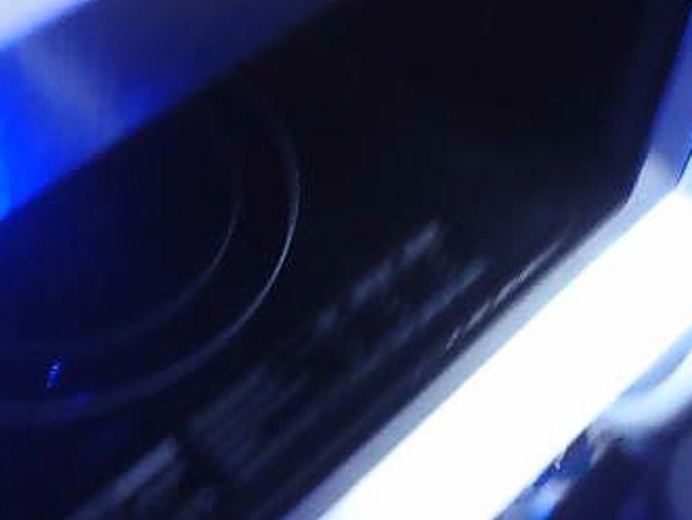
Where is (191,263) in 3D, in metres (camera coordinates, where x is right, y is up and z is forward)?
(-0.051, -0.001, 0.324)

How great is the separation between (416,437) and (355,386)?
34 mm

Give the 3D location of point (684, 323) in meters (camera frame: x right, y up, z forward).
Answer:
(0.130, -0.025, 0.354)

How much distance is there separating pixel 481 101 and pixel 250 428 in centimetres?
15.3

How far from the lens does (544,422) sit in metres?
0.325

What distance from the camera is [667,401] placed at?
1.948ft

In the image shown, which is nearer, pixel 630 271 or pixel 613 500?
pixel 630 271

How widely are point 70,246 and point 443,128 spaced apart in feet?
0.447

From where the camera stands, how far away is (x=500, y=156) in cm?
34.8

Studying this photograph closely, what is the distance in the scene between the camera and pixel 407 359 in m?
0.307

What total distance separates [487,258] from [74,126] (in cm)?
22.5

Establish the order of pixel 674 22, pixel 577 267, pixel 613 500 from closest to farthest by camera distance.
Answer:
pixel 674 22 < pixel 577 267 < pixel 613 500

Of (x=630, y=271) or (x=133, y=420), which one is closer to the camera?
(x=133, y=420)

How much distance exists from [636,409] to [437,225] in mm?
332

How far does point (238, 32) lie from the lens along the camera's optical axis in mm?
124

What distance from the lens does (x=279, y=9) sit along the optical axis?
0.126 m

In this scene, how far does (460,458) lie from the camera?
0.320 metres

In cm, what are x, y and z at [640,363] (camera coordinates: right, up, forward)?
(10.9, -3.8, 34.2)

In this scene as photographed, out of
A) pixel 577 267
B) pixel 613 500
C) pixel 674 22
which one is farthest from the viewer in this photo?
pixel 613 500

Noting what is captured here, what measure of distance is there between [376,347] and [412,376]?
15 mm

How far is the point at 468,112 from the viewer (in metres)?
0.358

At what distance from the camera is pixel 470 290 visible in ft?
1.049

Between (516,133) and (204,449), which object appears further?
(516,133)
